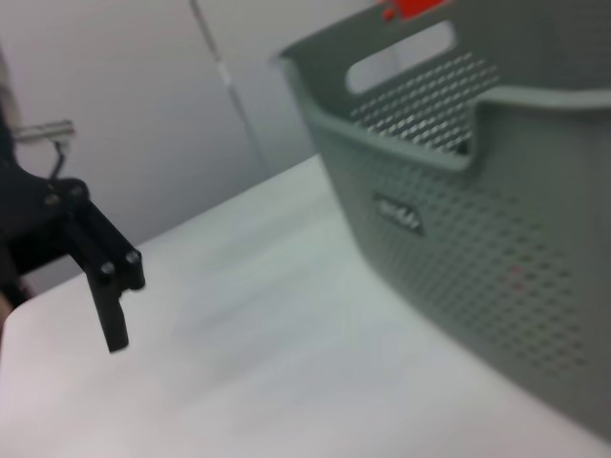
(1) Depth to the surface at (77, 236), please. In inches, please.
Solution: The surface at (77, 236) sits about 13.5 in away.
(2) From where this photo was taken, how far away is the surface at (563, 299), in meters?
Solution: Estimated at 0.251 m.
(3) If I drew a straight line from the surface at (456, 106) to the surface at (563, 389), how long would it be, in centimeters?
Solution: Just about 31.0 cm.
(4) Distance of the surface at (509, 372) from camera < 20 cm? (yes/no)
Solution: No
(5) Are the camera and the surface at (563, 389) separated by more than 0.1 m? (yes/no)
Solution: Yes
